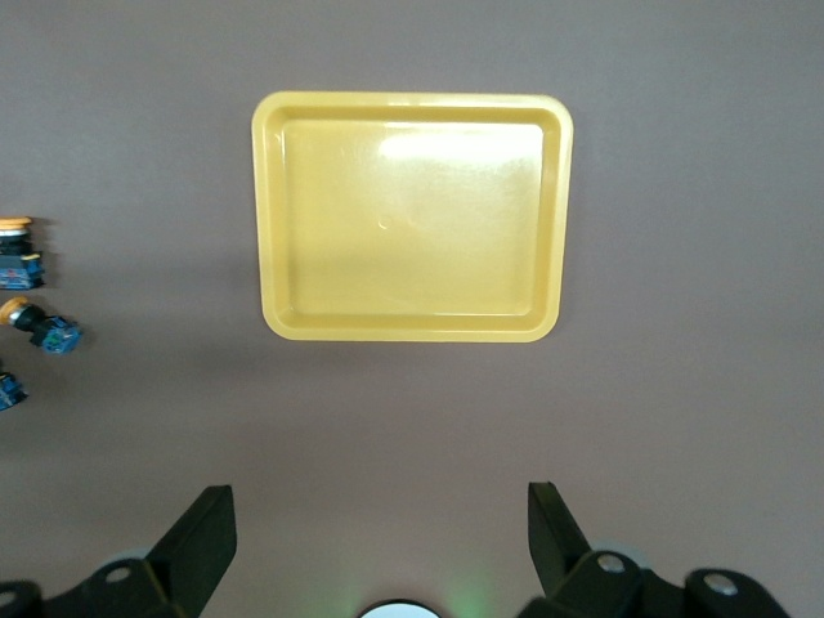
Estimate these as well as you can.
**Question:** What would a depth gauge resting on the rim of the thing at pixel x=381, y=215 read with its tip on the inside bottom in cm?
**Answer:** 3

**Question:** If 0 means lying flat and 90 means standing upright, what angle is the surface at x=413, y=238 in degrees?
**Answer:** 0

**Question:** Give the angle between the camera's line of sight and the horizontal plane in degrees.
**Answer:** 77

